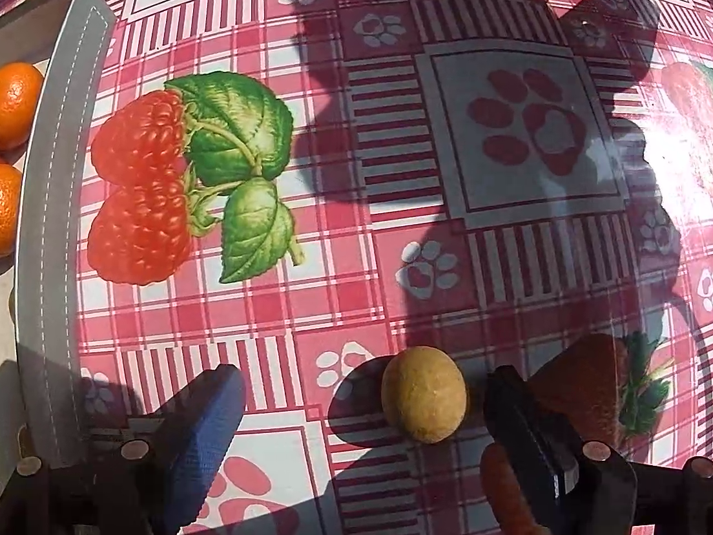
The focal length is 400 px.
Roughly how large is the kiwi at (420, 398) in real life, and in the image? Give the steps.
True size ≈ 2.5 cm
Edges: (398, 430), (450, 358)
Size in the image = √((450 − 398)² + (430 − 358)²) = 89 px
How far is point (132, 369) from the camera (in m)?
0.122
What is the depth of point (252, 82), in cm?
13.4
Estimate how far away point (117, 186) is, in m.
0.129
